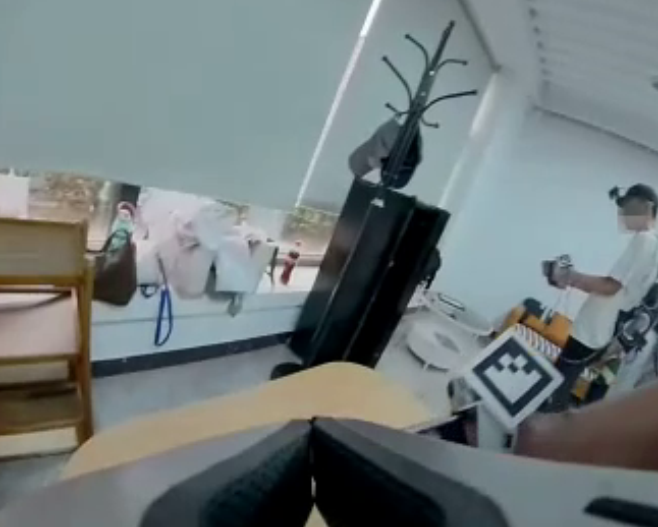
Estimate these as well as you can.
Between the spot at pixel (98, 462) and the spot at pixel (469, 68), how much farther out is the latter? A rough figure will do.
The extra depth of the spot at pixel (469, 68) over the spot at pixel (98, 462) is 6 feet.
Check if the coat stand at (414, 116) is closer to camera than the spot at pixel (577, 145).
yes
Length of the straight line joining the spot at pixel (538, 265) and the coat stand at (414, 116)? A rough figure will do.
A straight line from the spot at pixel (538, 265) to the coat stand at (414, 116) would be 9 feet long.
